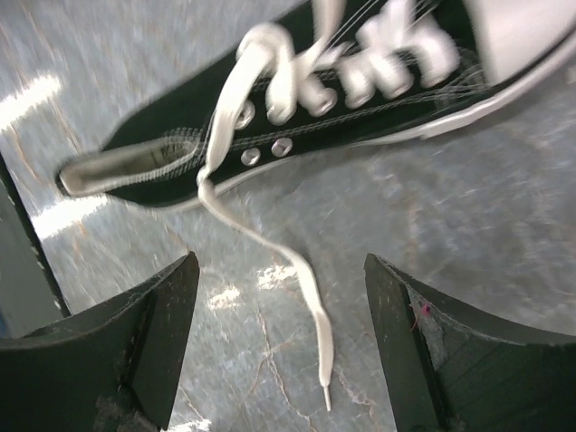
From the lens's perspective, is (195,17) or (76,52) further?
(76,52)

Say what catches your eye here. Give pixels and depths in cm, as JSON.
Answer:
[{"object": "shoe", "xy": [296, 126], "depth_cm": 15.4}]

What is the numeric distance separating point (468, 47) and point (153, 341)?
0.524 ft

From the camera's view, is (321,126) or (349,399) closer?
(321,126)

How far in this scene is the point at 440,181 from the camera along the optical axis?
0.197 meters

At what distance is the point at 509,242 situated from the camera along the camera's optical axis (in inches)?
7.59

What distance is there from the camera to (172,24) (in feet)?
0.722

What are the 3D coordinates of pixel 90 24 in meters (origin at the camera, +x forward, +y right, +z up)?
(0.232, -0.132, 0.127)

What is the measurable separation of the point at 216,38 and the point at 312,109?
10.8cm

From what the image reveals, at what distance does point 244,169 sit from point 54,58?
0.557 feet

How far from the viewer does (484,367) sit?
0.063m

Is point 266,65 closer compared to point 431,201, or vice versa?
point 266,65

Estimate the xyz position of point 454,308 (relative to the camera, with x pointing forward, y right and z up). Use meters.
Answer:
(0.091, 0.043, -0.024)

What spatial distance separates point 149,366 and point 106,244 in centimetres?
17.9

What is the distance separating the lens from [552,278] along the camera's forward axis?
19.0 centimetres

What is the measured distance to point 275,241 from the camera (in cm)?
22.2

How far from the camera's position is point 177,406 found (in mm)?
253

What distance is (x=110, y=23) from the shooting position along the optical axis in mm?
229
